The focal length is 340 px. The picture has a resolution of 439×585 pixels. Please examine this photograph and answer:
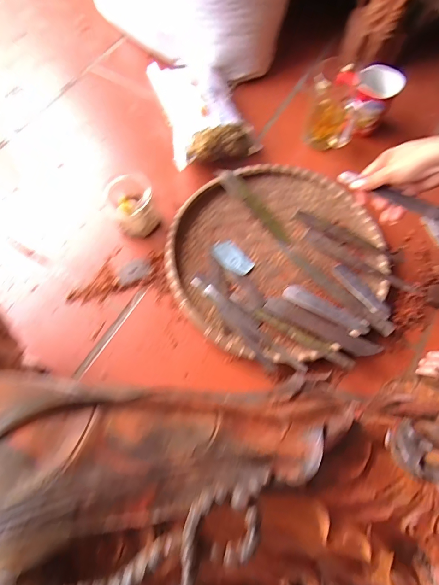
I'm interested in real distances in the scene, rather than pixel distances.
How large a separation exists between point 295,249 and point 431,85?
1.562ft

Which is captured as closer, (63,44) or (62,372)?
(62,372)

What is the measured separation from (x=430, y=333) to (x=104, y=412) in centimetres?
49.8

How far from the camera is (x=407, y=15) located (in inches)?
27.62

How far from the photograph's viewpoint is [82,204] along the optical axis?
0.595 metres

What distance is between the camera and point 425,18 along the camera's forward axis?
69.8 centimetres

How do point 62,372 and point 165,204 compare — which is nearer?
point 62,372

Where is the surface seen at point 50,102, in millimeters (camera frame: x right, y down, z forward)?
(-358, -405, 726)

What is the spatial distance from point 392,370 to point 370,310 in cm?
9.2

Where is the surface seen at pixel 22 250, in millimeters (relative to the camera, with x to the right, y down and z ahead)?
(-327, -70, 568)

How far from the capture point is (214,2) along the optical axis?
0.614m

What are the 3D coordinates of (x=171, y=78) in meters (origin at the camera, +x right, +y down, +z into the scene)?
(-0.090, -0.401, 0.641)

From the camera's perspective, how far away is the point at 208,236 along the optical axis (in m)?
0.573

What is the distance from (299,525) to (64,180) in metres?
0.626

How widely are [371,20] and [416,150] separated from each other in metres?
0.447

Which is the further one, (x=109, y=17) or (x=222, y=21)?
(x=109, y=17)

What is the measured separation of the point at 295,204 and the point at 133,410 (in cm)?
47.7

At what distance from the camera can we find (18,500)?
183mm

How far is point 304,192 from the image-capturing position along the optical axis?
604 millimetres

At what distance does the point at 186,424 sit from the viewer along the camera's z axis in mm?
226

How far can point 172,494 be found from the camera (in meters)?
0.202

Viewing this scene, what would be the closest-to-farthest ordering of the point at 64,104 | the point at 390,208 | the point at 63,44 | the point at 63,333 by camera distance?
the point at 390,208
the point at 63,333
the point at 64,104
the point at 63,44

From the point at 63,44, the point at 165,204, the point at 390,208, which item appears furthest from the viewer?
the point at 63,44
